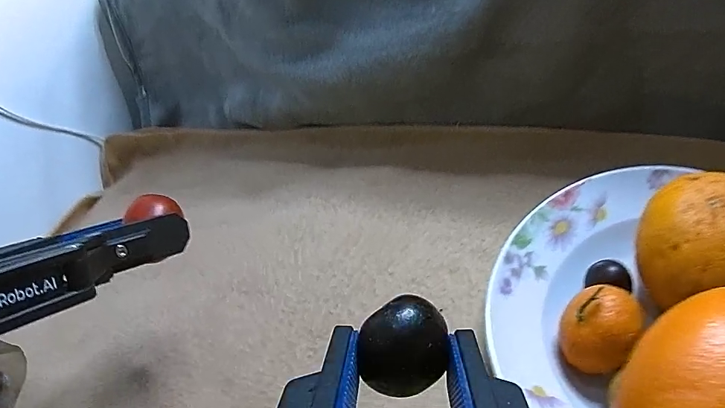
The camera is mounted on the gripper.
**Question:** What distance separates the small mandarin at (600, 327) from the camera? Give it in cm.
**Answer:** About 15.9 centimeters

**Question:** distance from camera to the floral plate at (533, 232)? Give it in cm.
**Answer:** About 21.1 centimeters

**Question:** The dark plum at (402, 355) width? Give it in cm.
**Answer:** About 2.3 centimeters

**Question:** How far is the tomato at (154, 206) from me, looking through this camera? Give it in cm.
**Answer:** About 18.9 centimeters

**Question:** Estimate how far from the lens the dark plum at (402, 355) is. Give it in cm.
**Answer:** About 10.9 centimeters

